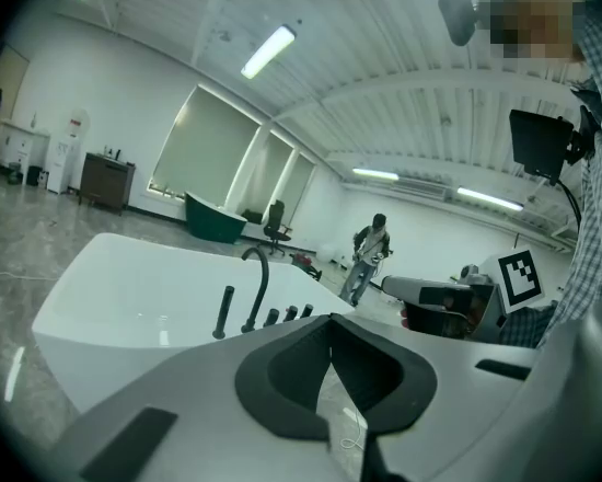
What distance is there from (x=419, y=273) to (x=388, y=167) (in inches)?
108.50

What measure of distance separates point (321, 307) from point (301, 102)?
10.889ft

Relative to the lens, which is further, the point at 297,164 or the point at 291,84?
the point at 297,164

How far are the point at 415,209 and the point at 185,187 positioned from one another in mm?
5486

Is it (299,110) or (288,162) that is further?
(288,162)

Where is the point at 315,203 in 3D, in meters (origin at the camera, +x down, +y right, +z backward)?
(-1.164, 0.443, -4.976)

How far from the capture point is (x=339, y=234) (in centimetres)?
533.2

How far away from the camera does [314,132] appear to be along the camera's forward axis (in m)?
3.456

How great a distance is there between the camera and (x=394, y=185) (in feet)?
11.889

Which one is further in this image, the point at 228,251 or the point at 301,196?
the point at 301,196

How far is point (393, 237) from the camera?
406.9cm

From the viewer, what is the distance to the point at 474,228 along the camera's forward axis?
2.601 m

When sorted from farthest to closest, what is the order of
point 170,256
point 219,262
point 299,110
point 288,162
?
point 288,162, point 299,110, point 219,262, point 170,256

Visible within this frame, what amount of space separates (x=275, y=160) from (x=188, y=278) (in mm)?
3733

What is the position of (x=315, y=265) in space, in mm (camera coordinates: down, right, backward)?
(656, 384, -4349)

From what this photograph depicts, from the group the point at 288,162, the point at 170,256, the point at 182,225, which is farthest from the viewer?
the point at 288,162

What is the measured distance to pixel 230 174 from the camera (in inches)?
138.49

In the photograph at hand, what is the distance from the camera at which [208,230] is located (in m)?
2.927

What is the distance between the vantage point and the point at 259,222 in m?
4.222

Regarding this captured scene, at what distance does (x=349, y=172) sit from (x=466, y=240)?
147.20 inches

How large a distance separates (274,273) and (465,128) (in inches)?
114.74

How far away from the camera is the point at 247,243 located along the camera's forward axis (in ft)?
12.618

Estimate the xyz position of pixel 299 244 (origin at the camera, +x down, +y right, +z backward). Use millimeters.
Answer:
(120, -54, -5144)
